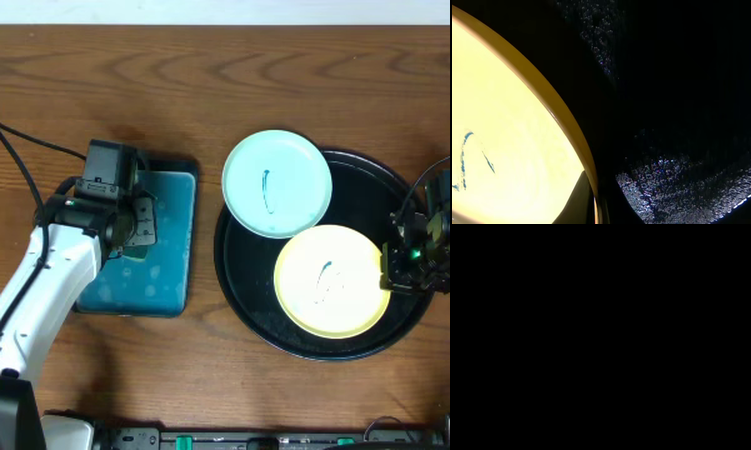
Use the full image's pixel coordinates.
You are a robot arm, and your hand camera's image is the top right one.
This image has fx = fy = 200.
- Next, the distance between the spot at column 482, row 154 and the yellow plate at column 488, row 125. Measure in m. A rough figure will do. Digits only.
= 0.02
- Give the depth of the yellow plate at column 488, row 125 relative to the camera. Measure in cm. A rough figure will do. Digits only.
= 10
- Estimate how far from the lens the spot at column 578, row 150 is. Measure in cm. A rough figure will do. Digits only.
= 8
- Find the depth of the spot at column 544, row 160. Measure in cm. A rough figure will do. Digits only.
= 10
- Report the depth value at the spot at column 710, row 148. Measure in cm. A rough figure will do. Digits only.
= 8
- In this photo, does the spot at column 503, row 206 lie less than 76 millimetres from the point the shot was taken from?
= No
